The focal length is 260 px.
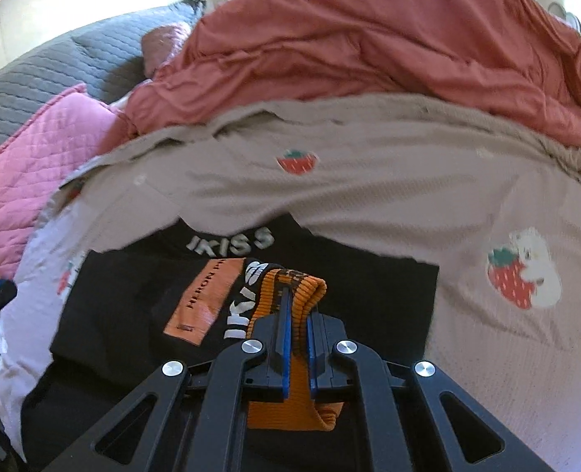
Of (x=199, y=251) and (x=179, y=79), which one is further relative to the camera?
(x=179, y=79)

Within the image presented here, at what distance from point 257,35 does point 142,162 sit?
354 millimetres

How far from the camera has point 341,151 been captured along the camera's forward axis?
326 mm

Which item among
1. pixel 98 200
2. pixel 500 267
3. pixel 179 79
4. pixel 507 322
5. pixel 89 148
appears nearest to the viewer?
pixel 507 322

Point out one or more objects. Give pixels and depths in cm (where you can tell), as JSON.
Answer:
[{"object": "black garment", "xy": [362, 285], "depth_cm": 18.9}, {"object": "rumpled salmon duvet", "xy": [383, 36], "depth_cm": 33.0}, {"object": "bed sheet", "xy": [383, 193], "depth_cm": 25.8}, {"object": "grey quilted cushion", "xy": [31, 73]}, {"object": "pink quilted pillow", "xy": [31, 177]}]

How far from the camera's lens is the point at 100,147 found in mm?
570

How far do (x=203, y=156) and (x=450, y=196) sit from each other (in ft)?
1.240

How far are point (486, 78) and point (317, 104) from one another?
32.0cm

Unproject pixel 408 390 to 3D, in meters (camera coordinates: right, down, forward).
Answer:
(0.035, 0.046, 0.060)

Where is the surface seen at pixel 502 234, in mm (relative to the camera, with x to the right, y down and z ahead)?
(208, -1, 186)

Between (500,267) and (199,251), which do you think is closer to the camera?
(500,267)

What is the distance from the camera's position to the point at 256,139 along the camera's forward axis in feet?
1.296

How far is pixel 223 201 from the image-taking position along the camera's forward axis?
31.2 centimetres

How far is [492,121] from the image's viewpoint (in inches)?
10.90

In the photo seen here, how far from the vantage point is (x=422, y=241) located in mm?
211

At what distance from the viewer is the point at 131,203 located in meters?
0.368

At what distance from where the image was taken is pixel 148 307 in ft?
0.653

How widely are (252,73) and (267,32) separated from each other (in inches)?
3.77
